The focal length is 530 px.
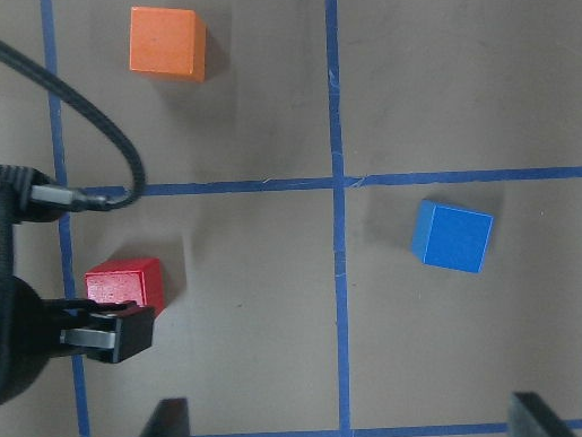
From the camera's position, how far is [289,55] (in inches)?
17.82

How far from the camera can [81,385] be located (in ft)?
1.62

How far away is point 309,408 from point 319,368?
0.04 metres

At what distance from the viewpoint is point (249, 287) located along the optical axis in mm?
480

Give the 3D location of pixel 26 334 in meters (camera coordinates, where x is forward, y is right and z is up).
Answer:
(0.255, -0.126, -0.056)

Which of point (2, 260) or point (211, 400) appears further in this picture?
point (211, 400)

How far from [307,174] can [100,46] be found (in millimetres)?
209

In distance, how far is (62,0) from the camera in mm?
451

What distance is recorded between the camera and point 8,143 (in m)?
0.47

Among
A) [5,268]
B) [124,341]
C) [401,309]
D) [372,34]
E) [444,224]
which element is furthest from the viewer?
[401,309]

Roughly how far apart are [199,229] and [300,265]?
0.315ft

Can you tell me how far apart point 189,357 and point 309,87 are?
0.27m

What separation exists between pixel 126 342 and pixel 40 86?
0.27 metres

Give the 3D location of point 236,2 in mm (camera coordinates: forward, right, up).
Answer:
(448, -46, 183)

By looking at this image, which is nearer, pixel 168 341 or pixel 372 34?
pixel 372 34

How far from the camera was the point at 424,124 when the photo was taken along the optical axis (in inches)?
18.00

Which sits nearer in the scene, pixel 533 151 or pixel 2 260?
pixel 2 260

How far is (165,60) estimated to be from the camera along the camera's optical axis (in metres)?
0.41

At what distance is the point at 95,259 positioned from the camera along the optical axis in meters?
0.48

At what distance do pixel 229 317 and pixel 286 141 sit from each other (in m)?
0.17

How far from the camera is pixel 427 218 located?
1.426 ft

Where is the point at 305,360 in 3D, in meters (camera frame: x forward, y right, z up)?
(0.487, 0.014, -0.132)

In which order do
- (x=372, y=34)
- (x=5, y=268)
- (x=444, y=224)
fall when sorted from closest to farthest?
(x=5, y=268) → (x=444, y=224) → (x=372, y=34)
